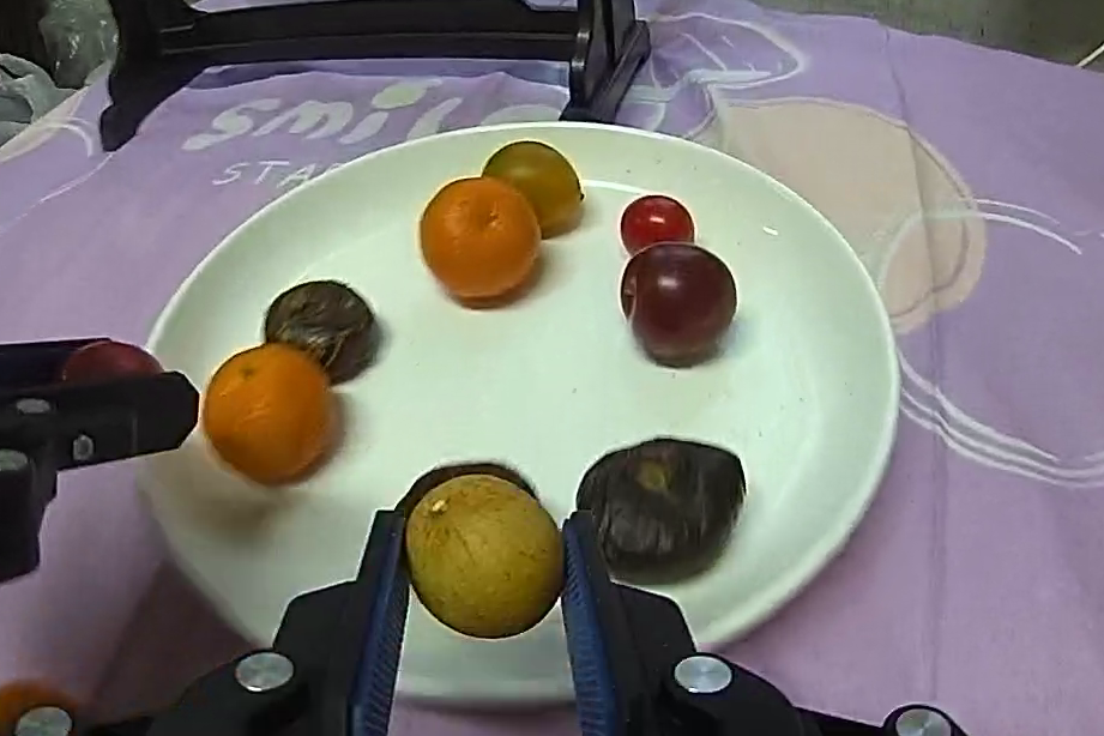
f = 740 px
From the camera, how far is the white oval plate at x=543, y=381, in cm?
Somewhere near 25.2 cm.
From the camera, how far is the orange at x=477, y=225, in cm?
Somewhere near 26.2 cm.
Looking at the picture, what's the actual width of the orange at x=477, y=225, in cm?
Maybe 4.3 cm.
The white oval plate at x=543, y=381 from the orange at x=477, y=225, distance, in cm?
approx 6.0 cm
